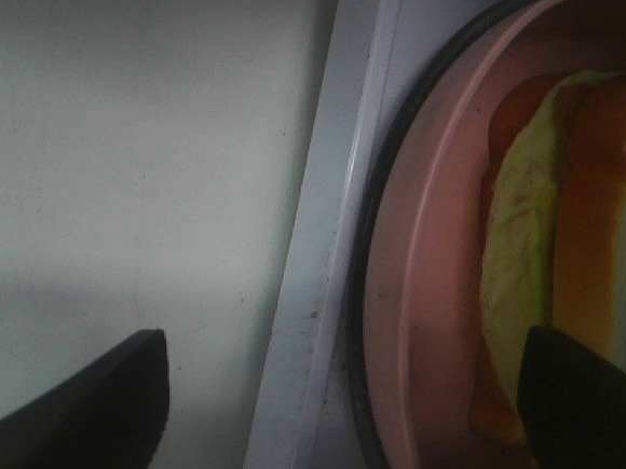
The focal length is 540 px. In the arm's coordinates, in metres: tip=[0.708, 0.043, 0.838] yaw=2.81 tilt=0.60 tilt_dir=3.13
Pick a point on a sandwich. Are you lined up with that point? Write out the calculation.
Sandwich: at (604, 205)
Going straight down, the gripper lands at: (200, 273)
Offset right in the image ≈ 0.089 m
Offset up in the image ≈ 0.031 m
Image right, in the arm's axes = (cos(yaw), sin(yaw)) = (cos(2.81), sin(2.81)) = (-0.946, 0.326)
Image up, in the arm's axes = (-sin(yaw), cos(yaw)) = (-0.326, -0.946)
Move = offset right * image right + offset up * image up = 0.089 * (-0.946, 0.326) + 0.031 * (-0.326, -0.946) = (-0.094, 0.000) m
New position = tip + move = (0.708, 0.043) + (-0.094, 0.000) = (0.614, 0.043) m
Length of the move = sqrt((-0.094)^2 + 0.000^2) = 0.094 m
Lined up (within 0.02 m)? 0.094 >= 0.02, so no
